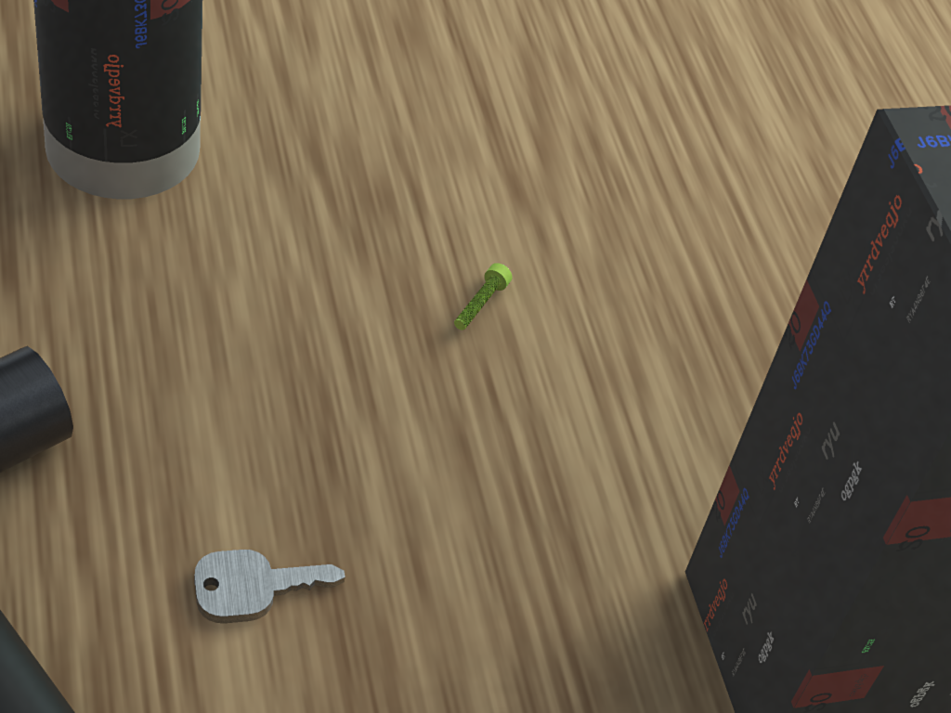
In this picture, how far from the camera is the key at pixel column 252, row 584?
approximately 425mm
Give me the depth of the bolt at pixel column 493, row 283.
approximately 501mm
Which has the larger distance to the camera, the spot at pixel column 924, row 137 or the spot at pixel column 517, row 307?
the spot at pixel column 517, row 307
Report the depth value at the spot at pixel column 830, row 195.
approximately 555mm
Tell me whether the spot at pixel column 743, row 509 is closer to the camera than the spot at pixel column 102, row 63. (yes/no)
yes
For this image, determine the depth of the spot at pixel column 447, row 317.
approximately 497mm
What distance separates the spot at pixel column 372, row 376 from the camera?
approximately 479mm
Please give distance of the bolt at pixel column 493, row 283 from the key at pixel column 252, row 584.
approximately 126mm
